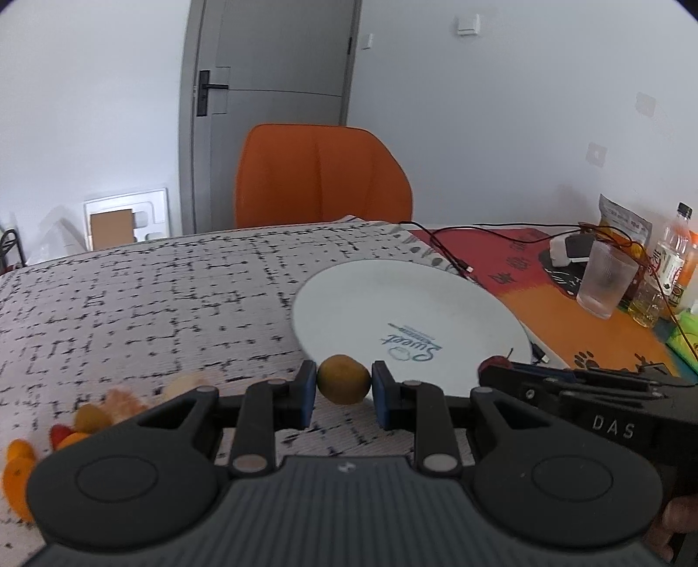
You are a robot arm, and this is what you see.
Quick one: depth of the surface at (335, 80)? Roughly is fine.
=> around 146 centimeters
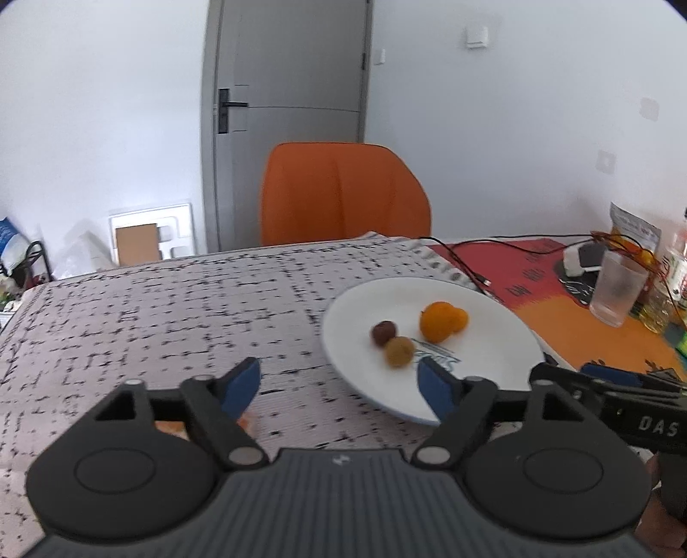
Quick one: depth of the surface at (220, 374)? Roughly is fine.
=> around 25 centimeters
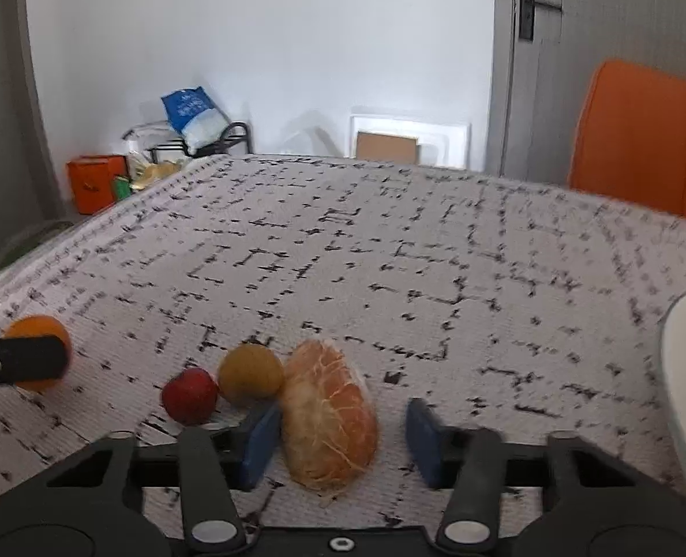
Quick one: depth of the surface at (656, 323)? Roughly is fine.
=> around 21 centimeters
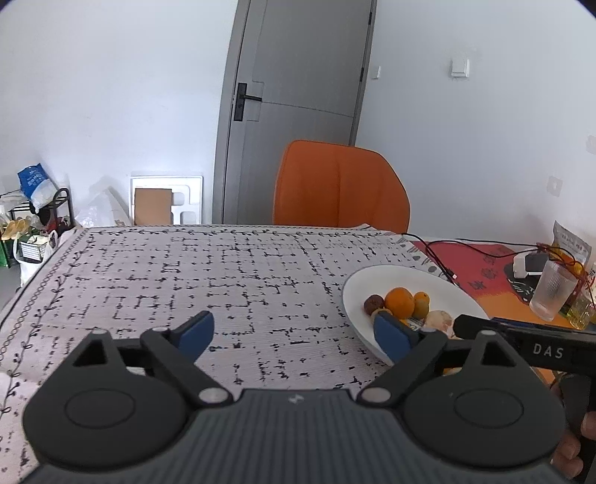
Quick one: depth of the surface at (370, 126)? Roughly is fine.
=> around 154 centimeters
